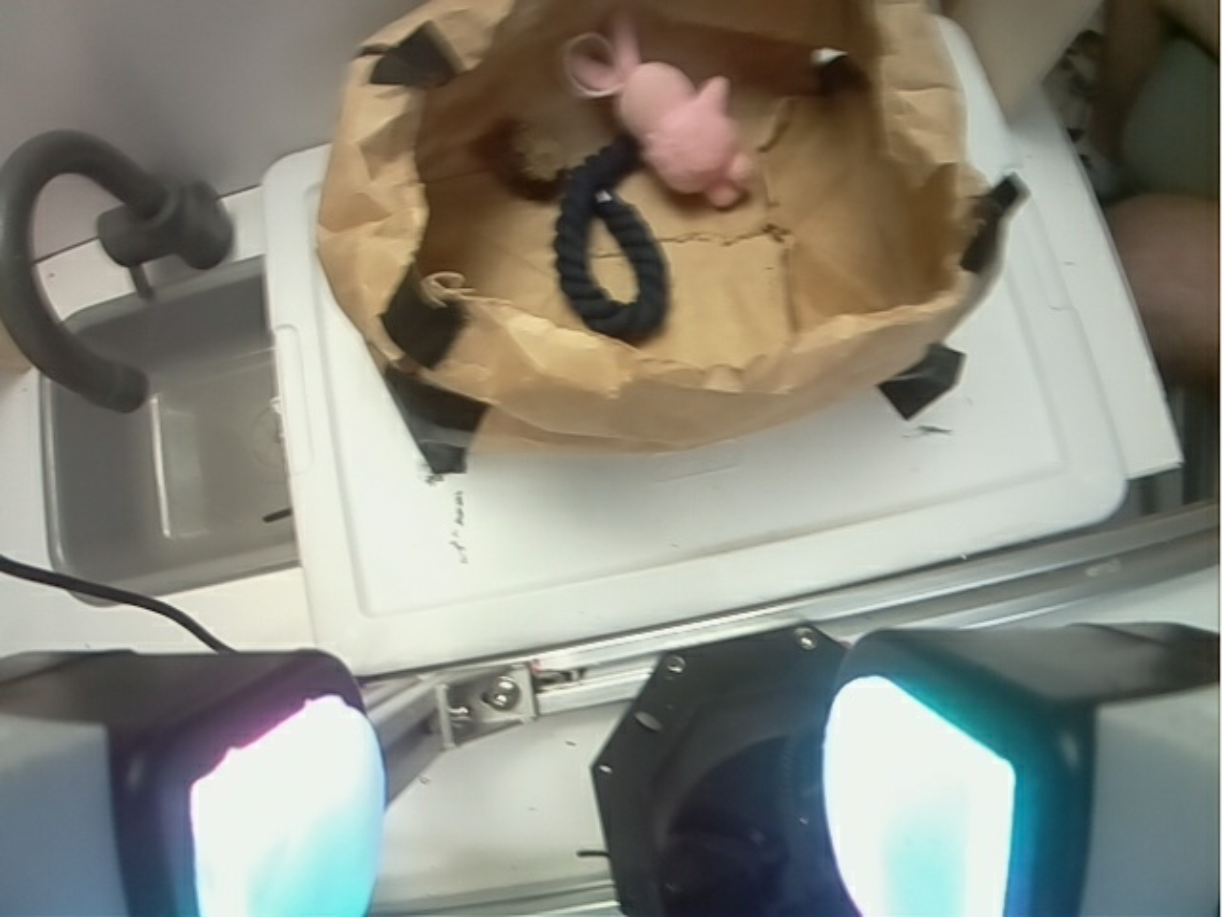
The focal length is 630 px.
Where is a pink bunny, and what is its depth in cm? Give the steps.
Position in the image: (680, 123)
Opposite edges: (607, 39), (744, 182)
Size in the image = sqrt((744 - 607)**2 + (182 - 39)**2) = 198 px
Physical size ~ 9.4 cm
Distance from the camera = focal length * physical size / size in the image = 630 * 9.4 / 198 = 29.9 cm
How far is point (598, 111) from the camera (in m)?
0.320
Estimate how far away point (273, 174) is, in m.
0.354
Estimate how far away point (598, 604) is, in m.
0.300
